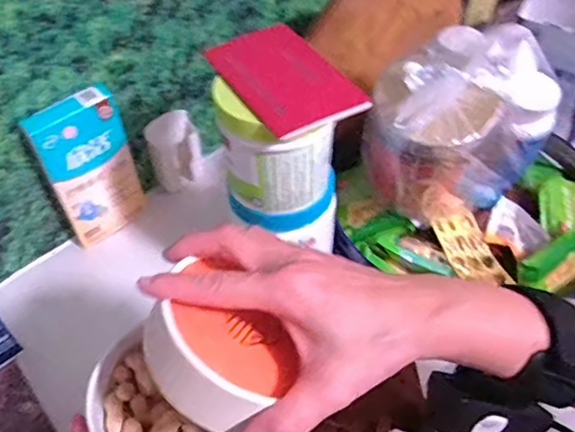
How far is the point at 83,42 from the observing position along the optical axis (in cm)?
52.3

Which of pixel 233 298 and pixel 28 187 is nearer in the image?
pixel 233 298

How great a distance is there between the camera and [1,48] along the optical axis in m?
0.467

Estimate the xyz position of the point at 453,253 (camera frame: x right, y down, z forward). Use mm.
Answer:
(154, 35, 530)

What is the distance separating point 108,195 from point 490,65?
1.364ft

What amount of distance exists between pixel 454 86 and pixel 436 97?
0.055ft

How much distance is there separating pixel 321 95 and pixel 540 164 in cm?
32.9

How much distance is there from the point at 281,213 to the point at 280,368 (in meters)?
0.203

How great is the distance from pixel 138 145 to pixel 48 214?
0.132 meters

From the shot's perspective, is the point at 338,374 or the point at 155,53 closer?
the point at 338,374

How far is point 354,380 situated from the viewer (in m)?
0.271

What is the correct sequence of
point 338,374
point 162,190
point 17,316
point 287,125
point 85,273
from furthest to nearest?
point 162,190
point 85,273
point 17,316
point 287,125
point 338,374

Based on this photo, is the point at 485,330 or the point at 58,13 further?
the point at 58,13

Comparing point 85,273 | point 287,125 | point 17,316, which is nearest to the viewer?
point 287,125

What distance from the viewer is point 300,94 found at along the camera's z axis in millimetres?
418

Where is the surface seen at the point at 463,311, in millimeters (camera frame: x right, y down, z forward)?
(90, 49, 293)

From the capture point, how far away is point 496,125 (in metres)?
0.466

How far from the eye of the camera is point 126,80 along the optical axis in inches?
22.95

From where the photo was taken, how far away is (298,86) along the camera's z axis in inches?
16.64

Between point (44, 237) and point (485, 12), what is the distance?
698mm

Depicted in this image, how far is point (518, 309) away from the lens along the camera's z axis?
0.303m

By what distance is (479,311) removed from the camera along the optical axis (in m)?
0.295

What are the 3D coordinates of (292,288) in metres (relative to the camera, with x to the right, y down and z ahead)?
(0.002, 0.037, 0.282)
